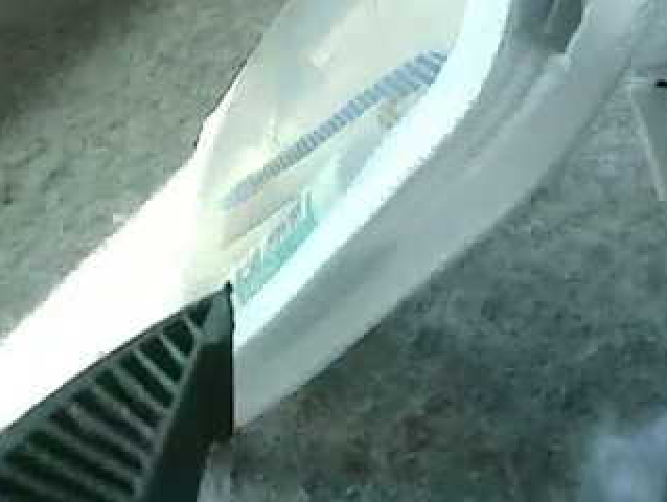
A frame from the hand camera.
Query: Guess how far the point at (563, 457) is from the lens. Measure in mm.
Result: 253
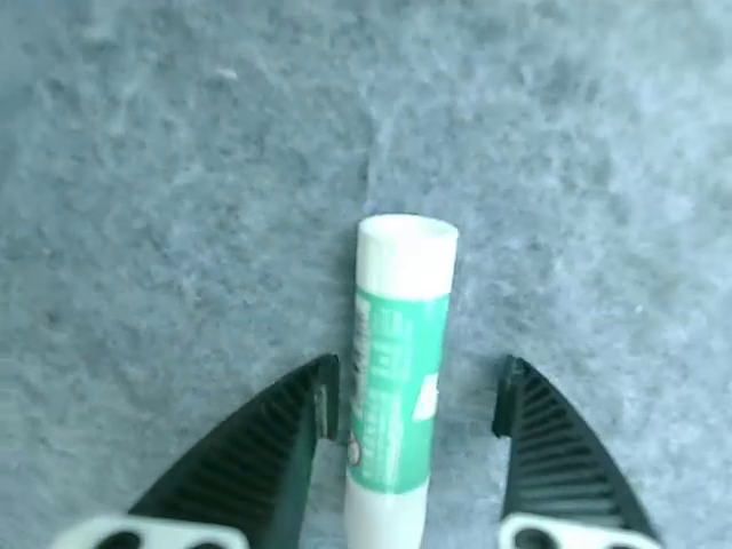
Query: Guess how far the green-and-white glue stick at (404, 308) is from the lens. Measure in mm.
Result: 105
